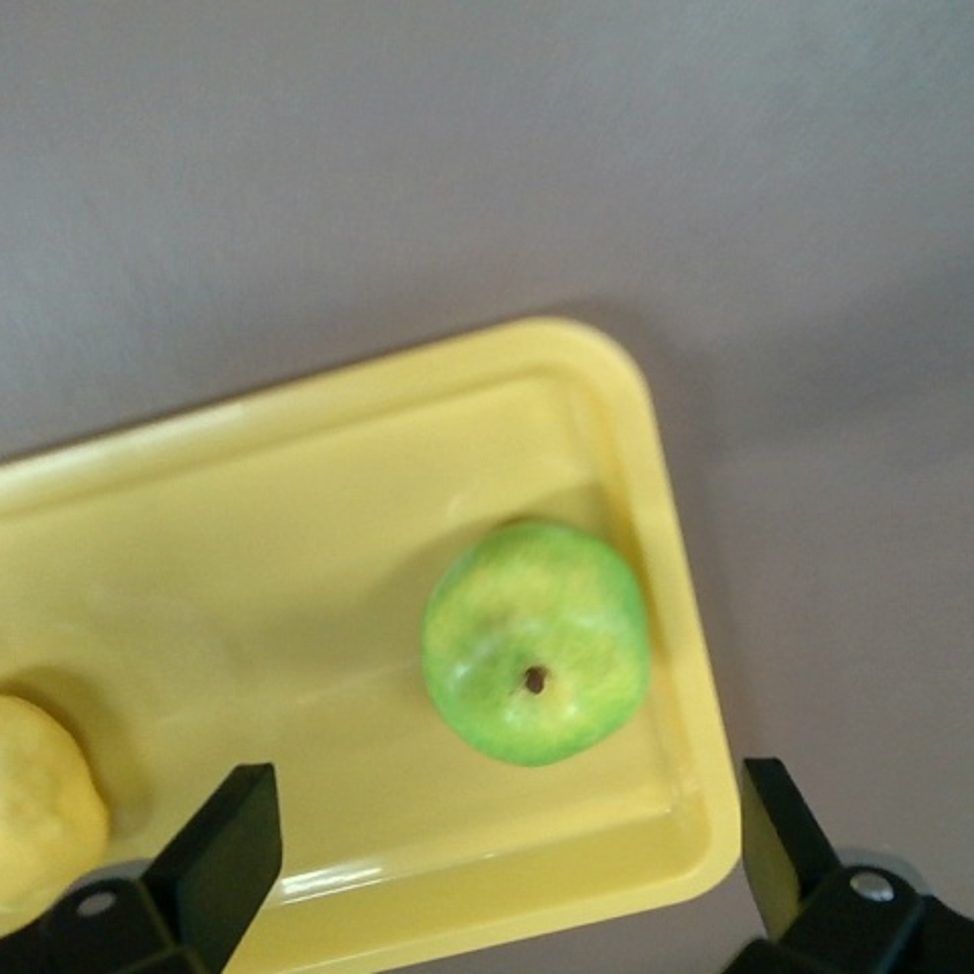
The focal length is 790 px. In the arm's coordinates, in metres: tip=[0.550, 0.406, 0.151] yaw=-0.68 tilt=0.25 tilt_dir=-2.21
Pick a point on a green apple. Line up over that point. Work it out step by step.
Green apple: pixel (538, 617)
Going straight down, the gripper lands at: (524, 549)
Error right in the image ~ 0.006 m
Error up in the image ~ -0.013 m
Image right, in the arm's axes = (cos(yaw), sin(yaw)) = (cos(-0.68), sin(-0.68)) = (0.778, -0.629)
Image up, in the arm's axes = (-sin(yaw), cos(yaw)) = (0.629, 0.778)
Move = error right * image right + error up * image up = 0.006 * (0.778, -0.629) + (-0.013) * (0.629, 0.778) = (-0.004, -0.014) m
Goal = tip + move = (0.550, 0.406) + (-0.004, -0.014) = (0.546, 0.392) m
Length of the move = sqrt((-0.004)**2 + (-0.014)**2) = 0.015 m
Lined up before the move (within 0.02 m)? 0.015 < 0.02, so yes
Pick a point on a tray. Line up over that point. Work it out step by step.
Tray: pixel (199, 583)
Going straight down, the gripper lands at: (524, 549)
Error right in the image ~ -0.129 m
Error up in the image ~ -0.030 m
Image right, in the arm's axes = (cos(yaw), sin(yaw)) = (cos(-0.68), sin(-0.68)) = (0.778, -0.629)
Image up, in the arm's axes = (-sin(yaw), cos(yaw)) = (0.629, 0.778)
Move = error right * image right + error up * image up = -0.129 * (0.778, -0.629) + (-0.030) * (0.629, 0.778) = (-0.119, 0.058) m
Goal = tip + move = (0.550, 0.406) + (-0.119, 0.058) = (0.431, 0.464) m
Length of the move = sqrt((-0.119)**2 + 0.058**2) = 0.132 m
Lined up before the move (within 0.02 m)? 0.132 >= 0.02, so no
